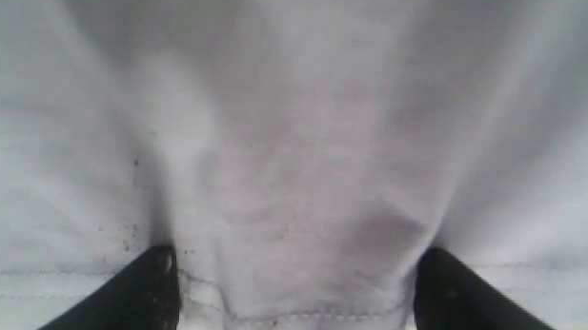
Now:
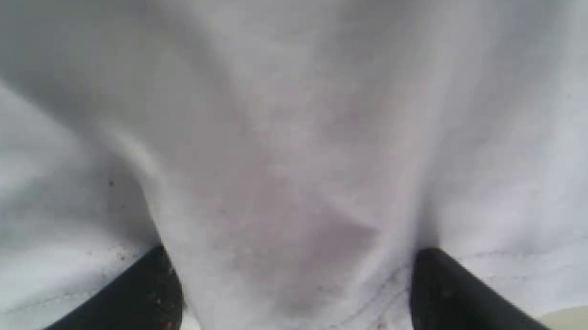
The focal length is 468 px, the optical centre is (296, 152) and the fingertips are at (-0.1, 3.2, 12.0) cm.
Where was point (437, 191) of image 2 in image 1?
[476, 198]
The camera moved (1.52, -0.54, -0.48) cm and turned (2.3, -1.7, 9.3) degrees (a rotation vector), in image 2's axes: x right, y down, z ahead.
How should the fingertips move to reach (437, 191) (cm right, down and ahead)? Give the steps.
Same point in image 1: (476, 198)
Lens distortion: small
Corrected for the turn = (476, 198) rotated by (-2.3, 1.7, -9.3) degrees = (499, 186)
Shift in x = 499 − 437 = 62 px
Pixels from centre = 499 − 296 = 203 px
Depth = (focal length × move right − pixels from centre × move ahead) ÷ shift = (468 × 1.52 − 203 × (-0.48)) ÷ 62 = (711.36 − (-97.44)) ÷ 62 = 808.8 ÷ 62 = 13.0 cm
Right of the camera = (x − centre x) × depth ÷ focal length = (437 − 296) × 13.0 ÷ 468 = 3.9 cm
Down from the camera = (y − centre y) × depth ÷ focal length = (191 − 152) × 13.0 ÷ 468 = 1.1 cm
Offset = (right, down, depth) − fingertips = (3.9, 1.1, 13.0) − (-0.1, 3.2, 12.0) = (4.0, -2.1, 1.0) cm
Between the fingers? no
